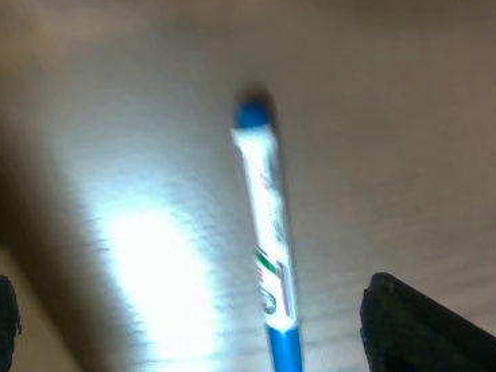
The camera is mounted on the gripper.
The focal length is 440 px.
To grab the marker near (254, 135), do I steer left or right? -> Easy: right.
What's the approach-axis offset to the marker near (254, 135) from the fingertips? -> Close to 8.6 centimetres.
